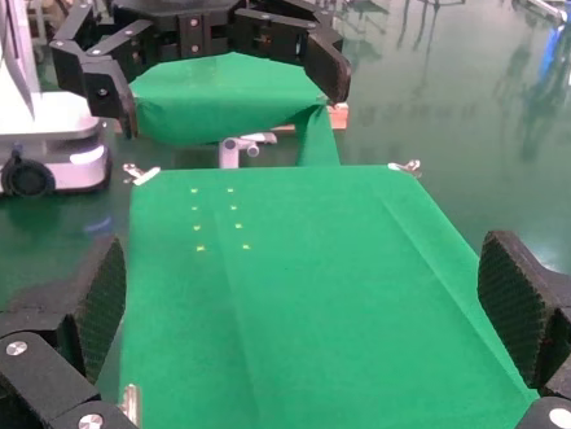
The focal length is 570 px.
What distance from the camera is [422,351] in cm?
73.0

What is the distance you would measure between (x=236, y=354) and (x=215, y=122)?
94.3 centimetres

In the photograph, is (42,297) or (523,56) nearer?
(42,297)

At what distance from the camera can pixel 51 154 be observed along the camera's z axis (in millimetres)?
1868

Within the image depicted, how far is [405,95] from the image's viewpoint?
2.946m

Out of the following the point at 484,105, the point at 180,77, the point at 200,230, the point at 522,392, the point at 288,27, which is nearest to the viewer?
the point at 288,27

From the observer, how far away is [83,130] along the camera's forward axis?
1828mm

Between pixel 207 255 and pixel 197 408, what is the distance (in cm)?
28.7

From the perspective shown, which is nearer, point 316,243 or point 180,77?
point 316,243

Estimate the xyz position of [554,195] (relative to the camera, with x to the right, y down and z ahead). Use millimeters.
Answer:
(1019, -73, 2165)

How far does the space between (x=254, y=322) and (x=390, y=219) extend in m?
0.348

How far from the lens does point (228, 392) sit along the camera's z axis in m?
0.661

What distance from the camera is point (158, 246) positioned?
0.884 metres

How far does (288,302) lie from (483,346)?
265 mm

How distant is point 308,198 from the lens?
1038 mm

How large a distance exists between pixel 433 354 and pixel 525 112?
2394 millimetres

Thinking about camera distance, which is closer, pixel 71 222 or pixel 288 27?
pixel 288 27

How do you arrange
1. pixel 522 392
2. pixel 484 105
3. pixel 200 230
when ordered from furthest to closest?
1. pixel 484 105
2. pixel 200 230
3. pixel 522 392

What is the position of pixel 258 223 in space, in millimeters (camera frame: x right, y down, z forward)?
(-47, 16, 965)

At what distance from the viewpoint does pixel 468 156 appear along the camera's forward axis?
2417 mm

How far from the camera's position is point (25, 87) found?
1767 millimetres

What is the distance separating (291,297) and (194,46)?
549 millimetres

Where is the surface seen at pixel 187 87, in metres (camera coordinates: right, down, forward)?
(-0.273, -0.351, 1.555)
